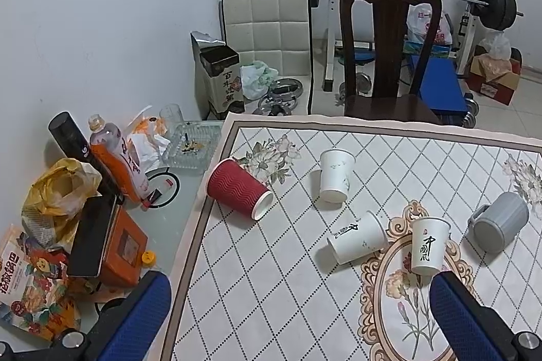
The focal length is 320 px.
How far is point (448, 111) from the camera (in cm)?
155.8
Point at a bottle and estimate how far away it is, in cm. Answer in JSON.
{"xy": [108, 144], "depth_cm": 50.9}
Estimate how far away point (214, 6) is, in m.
1.19
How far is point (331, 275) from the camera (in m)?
0.52
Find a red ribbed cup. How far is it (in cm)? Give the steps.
Pixel: (231, 185)
Opposite edges: (212, 172), (270, 207)
Size in pixels = √((270 - 212)² + (207 - 172)²) = 68 px
Real size ≈ 13.1 cm
Distance = focal length × real size / size in pixels = 320 × 13.1 / 68 = 61.6 cm
